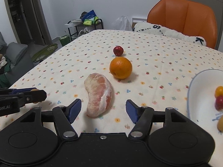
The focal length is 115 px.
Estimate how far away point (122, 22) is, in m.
1.40
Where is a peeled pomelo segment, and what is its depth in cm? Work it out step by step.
Pixel: (99, 94)
Endpoints: (88, 95), (112, 94)
Span in the image = sqrt((112 - 88)**2 + (95 - 94)**2) = 24 px
Real span ~ 3.9 cm
Depth = focal length * real span / span in the image = 115 * 3.9 / 24 = 18.7 cm
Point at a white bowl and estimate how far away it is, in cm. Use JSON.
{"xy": [199, 80], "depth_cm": 14.1}
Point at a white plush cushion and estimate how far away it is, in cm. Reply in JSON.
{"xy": [169, 33], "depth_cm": 54.5}
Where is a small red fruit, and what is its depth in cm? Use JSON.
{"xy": [118, 50], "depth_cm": 28.0}
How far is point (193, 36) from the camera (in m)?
0.46
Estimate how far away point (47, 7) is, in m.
2.09
